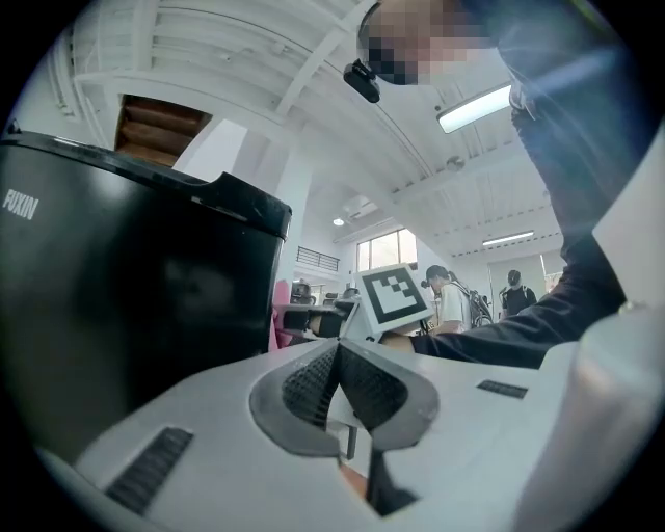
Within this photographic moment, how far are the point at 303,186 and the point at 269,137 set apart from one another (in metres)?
0.791

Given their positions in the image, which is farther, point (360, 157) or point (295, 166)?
point (360, 157)

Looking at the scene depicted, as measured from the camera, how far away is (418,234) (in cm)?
291.5

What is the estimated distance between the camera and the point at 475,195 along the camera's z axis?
6.365 ft

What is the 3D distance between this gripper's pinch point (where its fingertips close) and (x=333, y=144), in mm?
1989

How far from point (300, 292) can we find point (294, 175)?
4.677 ft

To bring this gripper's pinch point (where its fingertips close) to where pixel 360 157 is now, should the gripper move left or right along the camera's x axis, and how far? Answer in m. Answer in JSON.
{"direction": "right", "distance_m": 0.311}

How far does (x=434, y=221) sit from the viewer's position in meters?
2.865

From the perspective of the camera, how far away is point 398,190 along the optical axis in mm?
2220

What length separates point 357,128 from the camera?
4.542ft

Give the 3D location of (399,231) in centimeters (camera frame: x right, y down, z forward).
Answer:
(268.6, -132.4, 621.2)

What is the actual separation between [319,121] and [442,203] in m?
2.281

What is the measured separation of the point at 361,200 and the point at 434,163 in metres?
4.135

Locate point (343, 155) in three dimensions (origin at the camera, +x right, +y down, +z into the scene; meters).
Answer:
(0.098, -1.268, 1.636)

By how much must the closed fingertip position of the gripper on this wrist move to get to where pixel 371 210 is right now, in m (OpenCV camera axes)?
(1.484, -2.212, 6.069)

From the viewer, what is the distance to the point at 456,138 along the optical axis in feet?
3.964

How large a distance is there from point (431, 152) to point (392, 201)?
35.47 inches

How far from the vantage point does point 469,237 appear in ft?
9.654

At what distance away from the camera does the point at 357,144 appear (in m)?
1.588

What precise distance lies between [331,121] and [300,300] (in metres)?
2.174

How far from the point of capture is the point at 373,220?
250.53 inches

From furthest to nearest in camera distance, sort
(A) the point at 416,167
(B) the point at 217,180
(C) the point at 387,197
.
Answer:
(C) the point at 387,197
(A) the point at 416,167
(B) the point at 217,180

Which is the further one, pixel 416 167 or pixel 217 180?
pixel 416 167

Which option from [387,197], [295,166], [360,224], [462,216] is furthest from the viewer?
[360,224]

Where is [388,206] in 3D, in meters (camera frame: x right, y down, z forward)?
(0.806, -0.863, 2.247)

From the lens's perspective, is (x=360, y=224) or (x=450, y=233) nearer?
(x=450, y=233)

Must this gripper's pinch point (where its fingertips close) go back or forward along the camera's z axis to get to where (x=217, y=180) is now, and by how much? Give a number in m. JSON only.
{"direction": "back", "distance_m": 0.020}
